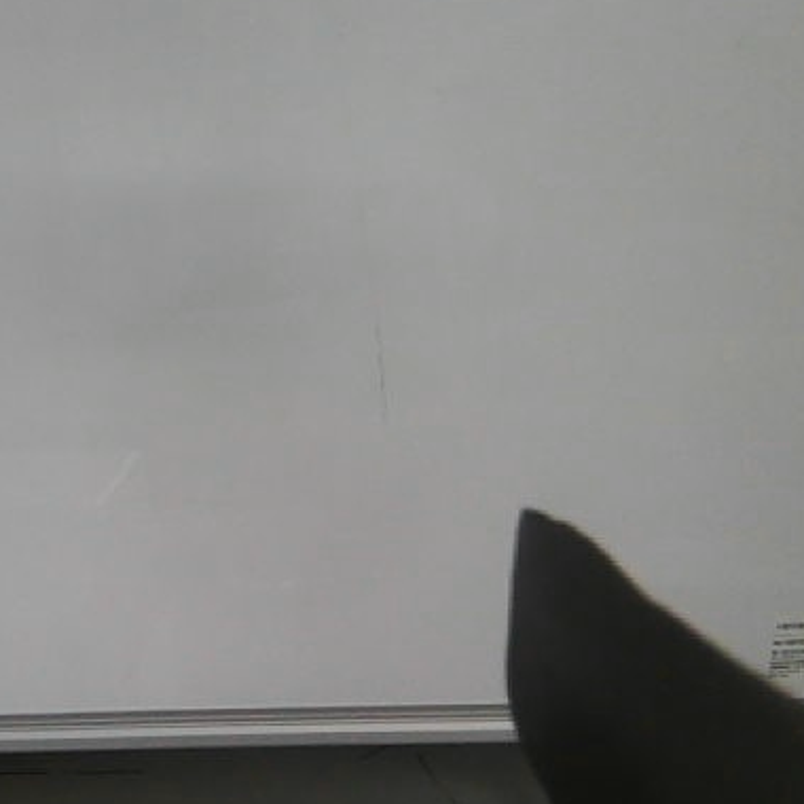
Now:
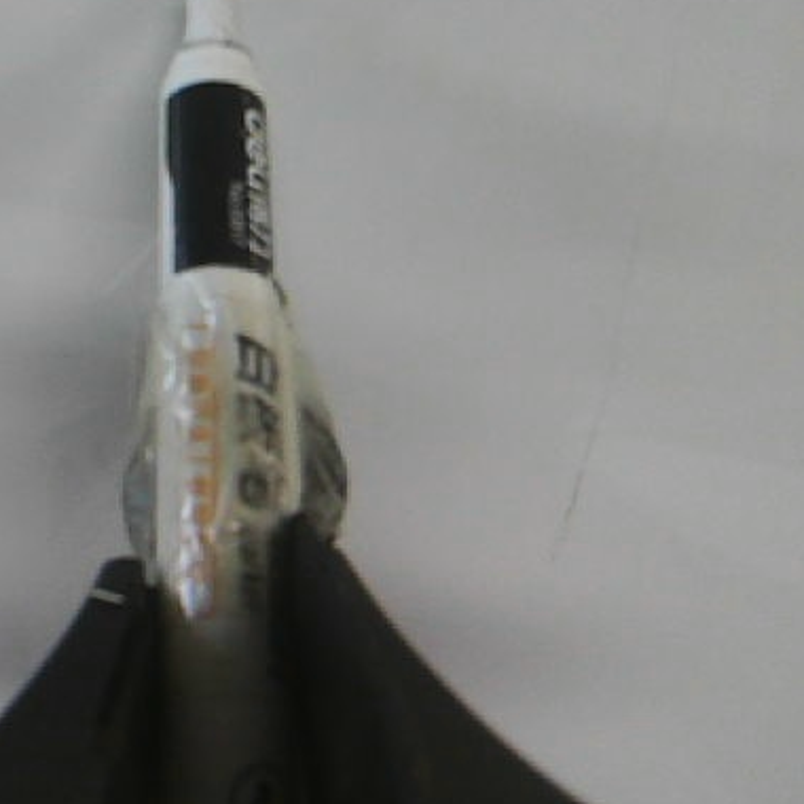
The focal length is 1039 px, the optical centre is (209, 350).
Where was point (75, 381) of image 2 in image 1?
[76, 348]
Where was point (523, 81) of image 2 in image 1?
[276, 118]
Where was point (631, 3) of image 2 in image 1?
[313, 71]
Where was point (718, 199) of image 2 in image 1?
[391, 163]
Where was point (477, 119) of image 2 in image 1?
[259, 142]
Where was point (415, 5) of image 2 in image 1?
[214, 90]
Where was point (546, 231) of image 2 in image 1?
[312, 198]
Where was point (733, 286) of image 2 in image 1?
[417, 211]
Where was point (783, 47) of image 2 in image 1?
[390, 79]
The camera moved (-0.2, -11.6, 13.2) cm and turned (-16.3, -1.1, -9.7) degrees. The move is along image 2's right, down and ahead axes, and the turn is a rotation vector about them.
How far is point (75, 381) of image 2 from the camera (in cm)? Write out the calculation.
Match in image 1: (76, 348)
Lens distortion: small
With the camera's turn undone = (76, 348) rotated by (16.3, 1.1, 9.7) degrees = (119, 24)
Shift in y = 24 - 381 = -357 px
Pixels from centre = 24 - 350 = -326 px
Depth = (focal length * move down - pixels from centre * move ahead) / shift = (1039 * (-11.6) - (-326) * 13.2) / (-357) = (-12052.4 - (-4303.2)) / (-357) = -7749.2 / (-357) = 21.7 cm
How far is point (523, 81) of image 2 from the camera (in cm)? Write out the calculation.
Match in image 1: (276, 118)
Lens distortion: small
With the camera's turn undone = (276, 118) rotated by (16.3, 1.1, 9.7) degrees = (374, -203)
Shift in y = -203 - 81 = -284 px
Pixels from centre = -203 - 350 = -553 px
Depth = (focal length * move down - pixels from centre * move ahead) / shift = (1039 * (-11.6) - (-553) * 13.2) / (-284) = (-12052.4 - (-7299.6)) / (-284) = -4752.8 / (-284) = 16.7 cm
